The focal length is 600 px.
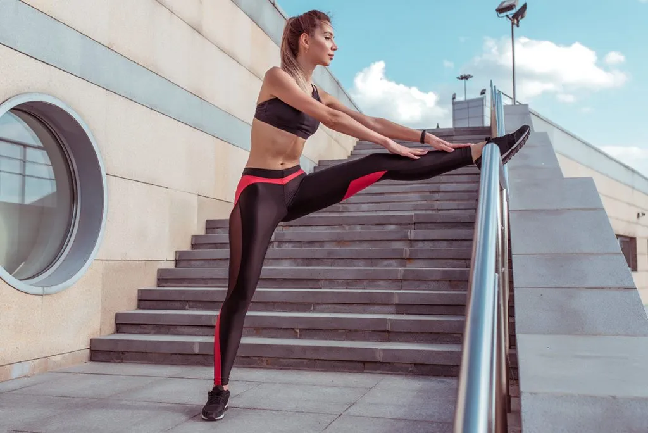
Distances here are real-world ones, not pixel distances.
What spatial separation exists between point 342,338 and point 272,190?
6.81ft

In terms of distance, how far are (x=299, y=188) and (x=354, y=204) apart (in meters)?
4.86

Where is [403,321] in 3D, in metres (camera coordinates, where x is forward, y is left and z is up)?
(4.98, -0.65, -0.87)

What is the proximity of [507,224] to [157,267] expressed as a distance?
3.71 meters

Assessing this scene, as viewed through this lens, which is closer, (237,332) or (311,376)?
(237,332)

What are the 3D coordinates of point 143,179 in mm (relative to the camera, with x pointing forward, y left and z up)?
(6316, 1883, 387)

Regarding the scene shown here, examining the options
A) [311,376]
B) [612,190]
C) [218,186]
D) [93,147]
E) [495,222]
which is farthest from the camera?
[612,190]

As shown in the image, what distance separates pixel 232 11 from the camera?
8.69 m

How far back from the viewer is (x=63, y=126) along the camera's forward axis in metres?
5.30

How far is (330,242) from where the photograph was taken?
6.79 meters

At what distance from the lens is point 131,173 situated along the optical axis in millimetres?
6098

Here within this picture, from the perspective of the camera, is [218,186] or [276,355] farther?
[218,186]

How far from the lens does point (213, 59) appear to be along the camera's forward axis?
806 cm

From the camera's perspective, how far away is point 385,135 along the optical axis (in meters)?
3.88

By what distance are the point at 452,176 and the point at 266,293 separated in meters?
4.35

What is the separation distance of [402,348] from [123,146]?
3.38 meters

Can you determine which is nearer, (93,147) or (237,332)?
(237,332)

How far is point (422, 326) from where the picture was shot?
16.2 feet

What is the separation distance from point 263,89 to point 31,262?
2.92m

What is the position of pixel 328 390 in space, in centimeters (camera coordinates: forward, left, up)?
(402, -3, -115)

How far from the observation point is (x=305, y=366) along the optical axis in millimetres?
4793

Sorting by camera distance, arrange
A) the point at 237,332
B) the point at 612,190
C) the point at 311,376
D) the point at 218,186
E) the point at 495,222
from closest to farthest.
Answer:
the point at 495,222 < the point at 237,332 < the point at 311,376 < the point at 218,186 < the point at 612,190

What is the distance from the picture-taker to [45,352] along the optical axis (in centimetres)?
482
